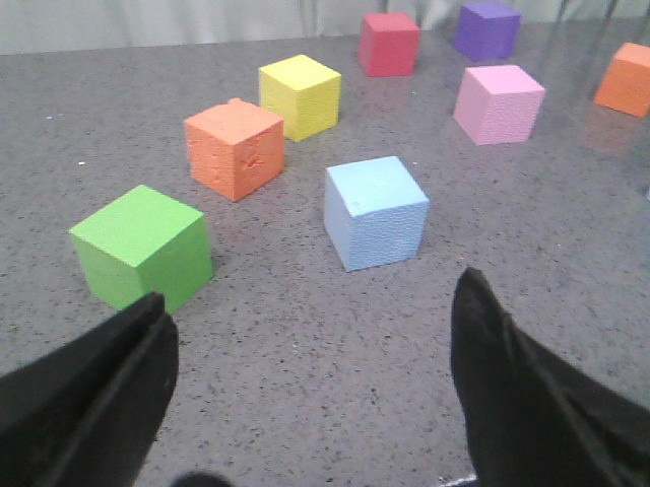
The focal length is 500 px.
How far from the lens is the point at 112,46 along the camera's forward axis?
683 millimetres

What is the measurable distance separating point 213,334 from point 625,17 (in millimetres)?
902

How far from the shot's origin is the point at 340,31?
74.8cm

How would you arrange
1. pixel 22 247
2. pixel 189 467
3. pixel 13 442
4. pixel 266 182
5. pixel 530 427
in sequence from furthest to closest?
pixel 266 182 → pixel 22 247 → pixel 189 467 → pixel 530 427 → pixel 13 442

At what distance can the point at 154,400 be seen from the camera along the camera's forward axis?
0.10 m

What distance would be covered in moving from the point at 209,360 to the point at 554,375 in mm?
274

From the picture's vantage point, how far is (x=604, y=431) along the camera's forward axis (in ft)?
0.22

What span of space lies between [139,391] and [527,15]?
2.942 ft

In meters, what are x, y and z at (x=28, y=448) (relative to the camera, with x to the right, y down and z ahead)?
(-0.038, 0.029, 0.064)

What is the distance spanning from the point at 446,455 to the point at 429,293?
11.8cm

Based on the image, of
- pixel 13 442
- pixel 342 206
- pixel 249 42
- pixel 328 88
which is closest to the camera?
pixel 13 442

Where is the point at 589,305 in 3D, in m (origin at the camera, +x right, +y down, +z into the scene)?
(0.192, 0.062, 0.366)

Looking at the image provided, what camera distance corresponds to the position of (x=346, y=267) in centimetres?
38.1

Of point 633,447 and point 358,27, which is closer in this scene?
point 633,447

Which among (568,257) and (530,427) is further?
(568,257)

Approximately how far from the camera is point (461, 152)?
1.699ft

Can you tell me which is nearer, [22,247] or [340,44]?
[22,247]

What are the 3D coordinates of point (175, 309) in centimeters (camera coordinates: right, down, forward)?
(-10.5, 6.2, 34.8)

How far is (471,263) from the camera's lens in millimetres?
396

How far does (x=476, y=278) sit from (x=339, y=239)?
27.8 cm

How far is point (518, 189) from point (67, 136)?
45.0 centimetres

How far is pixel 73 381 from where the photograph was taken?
7.3 cm

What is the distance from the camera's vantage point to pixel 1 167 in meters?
0.47
